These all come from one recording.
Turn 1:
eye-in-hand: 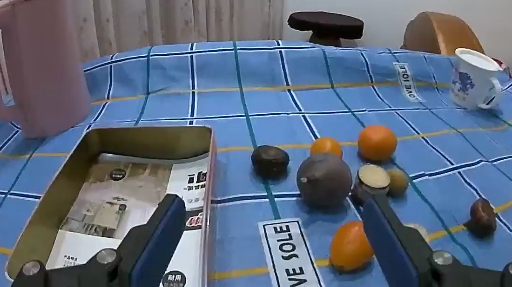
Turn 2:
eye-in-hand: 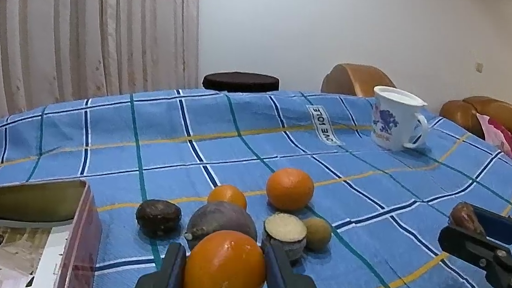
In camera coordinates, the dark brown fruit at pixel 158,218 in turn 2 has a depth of 8.8 inches.
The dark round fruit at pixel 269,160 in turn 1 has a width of 1.5 inches.
